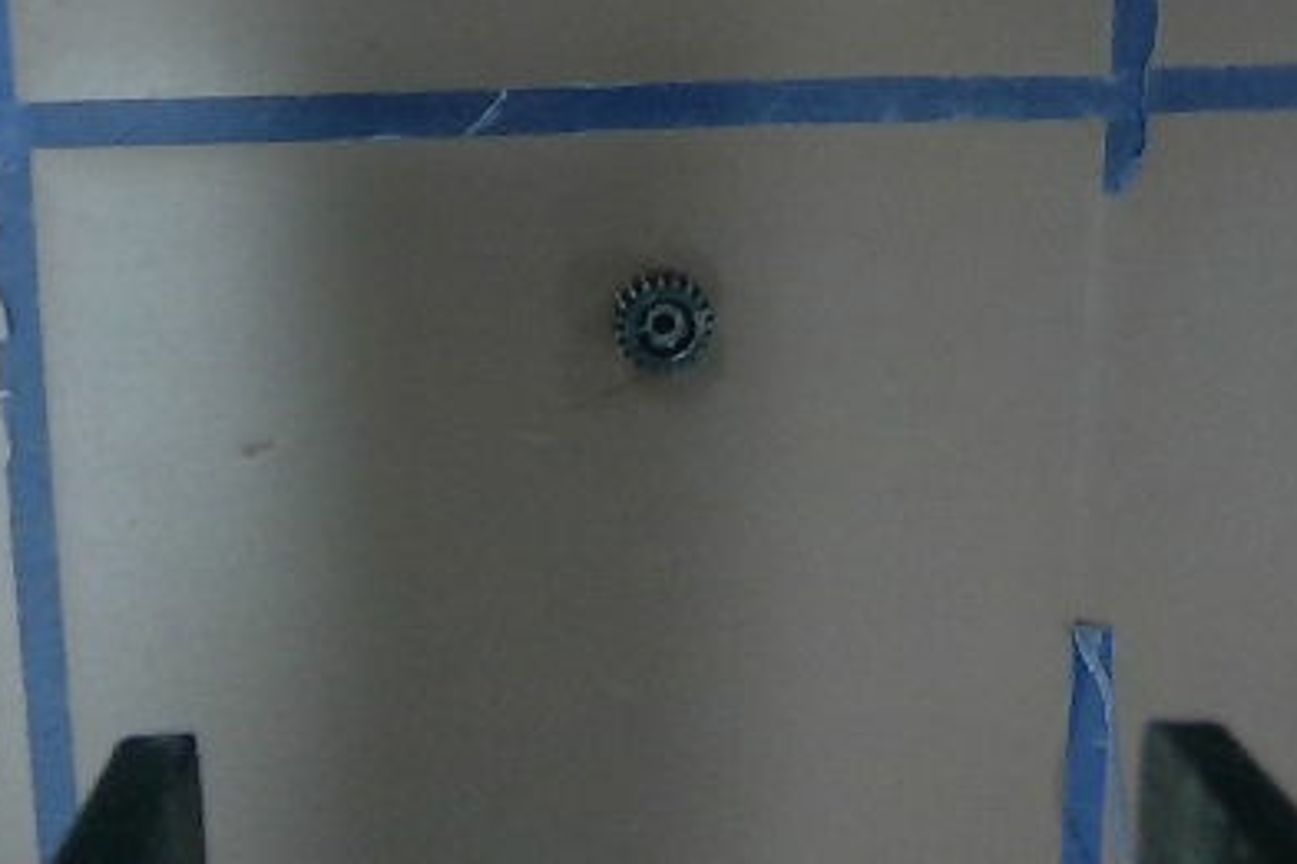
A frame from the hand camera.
- how wide would u say the small dark toothed bearing gear located at 660,309 is
Answer in mm. Roughly is fine.
= 21
- What's the camera depth reading for the small dark toothed bearing gear located at 660,309, in mm? Roughly is fine.
= 334
